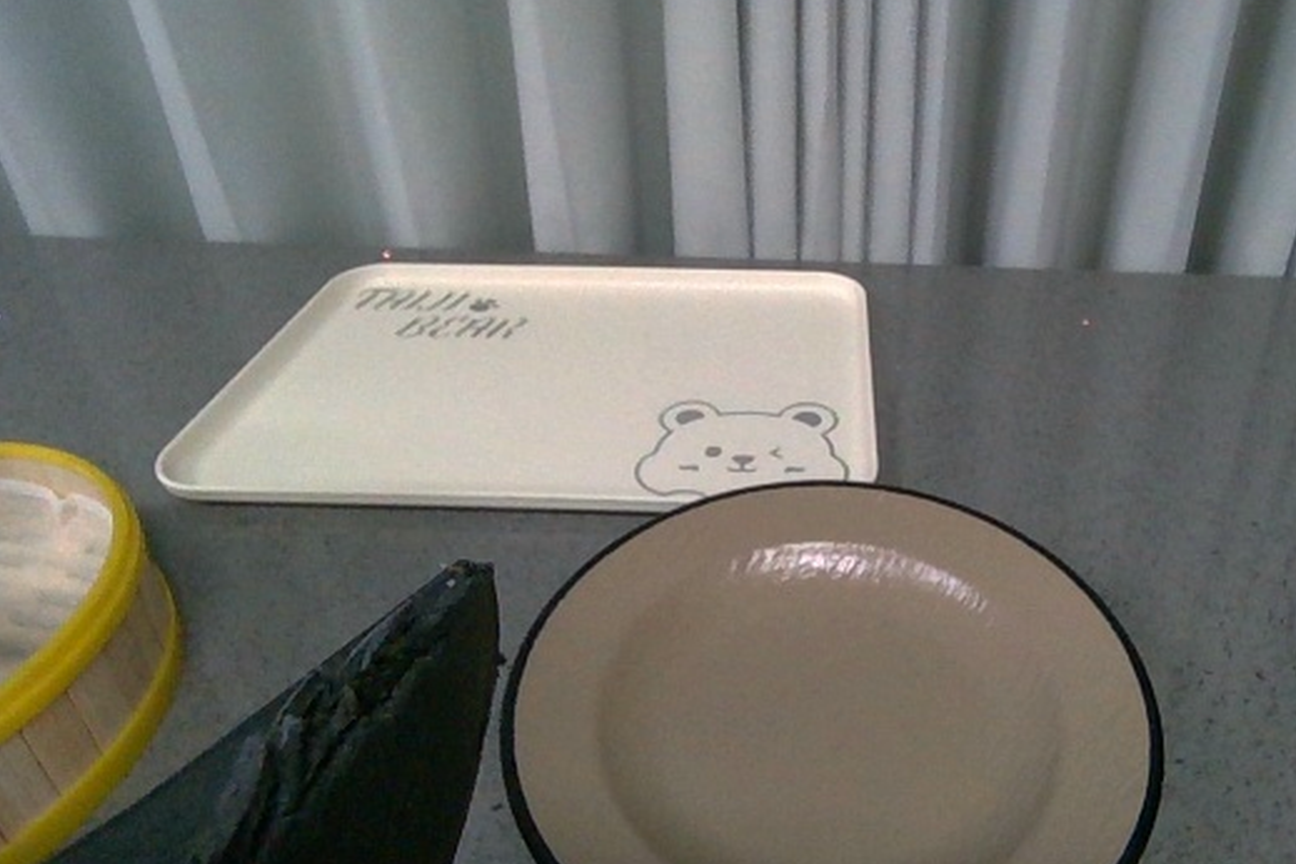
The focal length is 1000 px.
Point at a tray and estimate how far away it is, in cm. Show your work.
Position in the image: (538, 385)
Opposite edges: (232, 382), (869, 393)
Size in the image = sqrt((869 - 232)^2 + (393 - 382)^2) = 637 px
Physical size: about 37.8 cm
Depth = focal length * physical size / size in the image = 1000 * 37.8 / 637 = 59.3 cm
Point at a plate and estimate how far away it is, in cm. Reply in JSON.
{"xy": [822, 720], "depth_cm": 36.9}
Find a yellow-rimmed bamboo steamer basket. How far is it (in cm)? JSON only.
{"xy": [88, 628], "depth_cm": 34.4}
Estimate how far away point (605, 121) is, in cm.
72.5
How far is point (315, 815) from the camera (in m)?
0.069
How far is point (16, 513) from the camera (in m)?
0.425
